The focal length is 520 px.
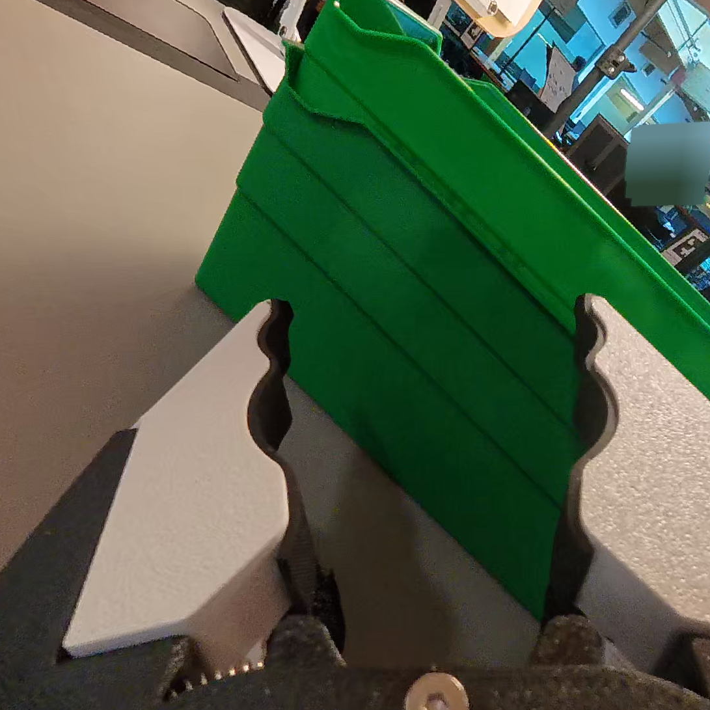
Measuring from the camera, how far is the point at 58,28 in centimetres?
30.3

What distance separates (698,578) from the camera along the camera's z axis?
59 mm

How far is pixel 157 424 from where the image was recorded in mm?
96

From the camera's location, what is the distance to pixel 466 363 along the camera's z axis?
0.581ft

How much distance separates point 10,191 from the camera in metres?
0.207

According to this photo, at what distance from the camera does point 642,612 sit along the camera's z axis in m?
0.059

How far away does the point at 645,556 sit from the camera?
2.47 inches

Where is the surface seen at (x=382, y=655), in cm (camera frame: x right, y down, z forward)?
(1.1, 9.4, 16.4)

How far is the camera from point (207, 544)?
2.92 inches

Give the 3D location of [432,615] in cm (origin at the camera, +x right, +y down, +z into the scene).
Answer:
(3.0, 9.3, 18.5)

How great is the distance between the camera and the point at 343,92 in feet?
0.536
